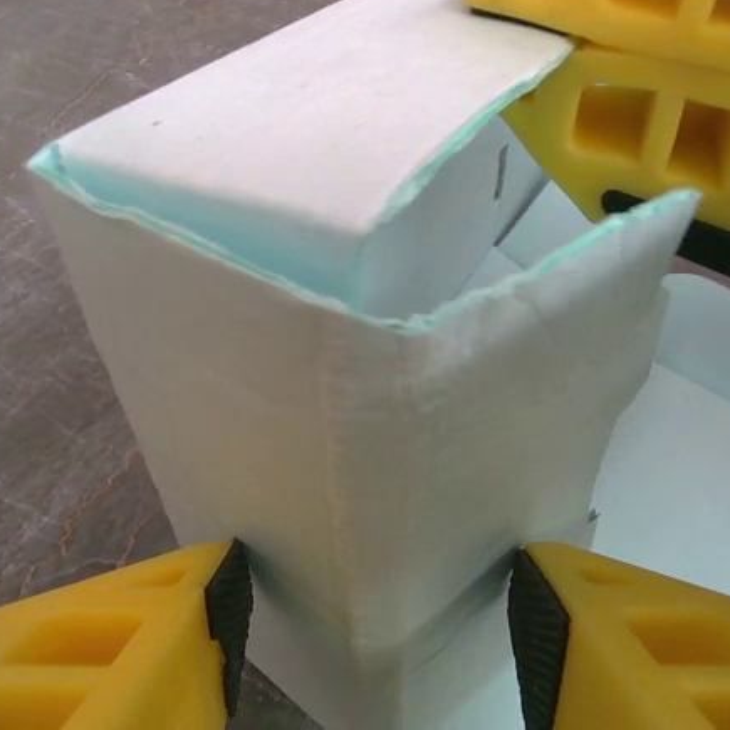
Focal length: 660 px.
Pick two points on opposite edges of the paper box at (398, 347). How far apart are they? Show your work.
Actual size: about 8.3 cm
Opposite edges: (150, 469), (698, 202)
Size in pixels = sqrt((698 - 150)^2 + (469 - 202)^2) = 610 px
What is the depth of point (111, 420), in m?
0.172
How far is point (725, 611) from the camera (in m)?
0.069
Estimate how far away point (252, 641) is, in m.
0.125
